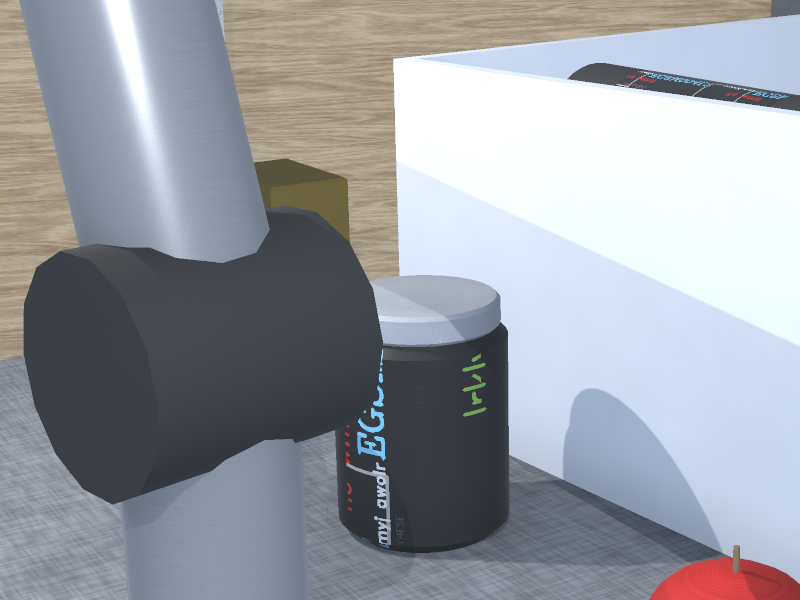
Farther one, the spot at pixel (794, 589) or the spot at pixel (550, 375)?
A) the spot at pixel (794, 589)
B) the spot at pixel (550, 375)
B
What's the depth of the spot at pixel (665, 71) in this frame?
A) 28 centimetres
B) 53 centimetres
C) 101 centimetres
C
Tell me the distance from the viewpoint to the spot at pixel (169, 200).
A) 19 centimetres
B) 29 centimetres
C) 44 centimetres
C
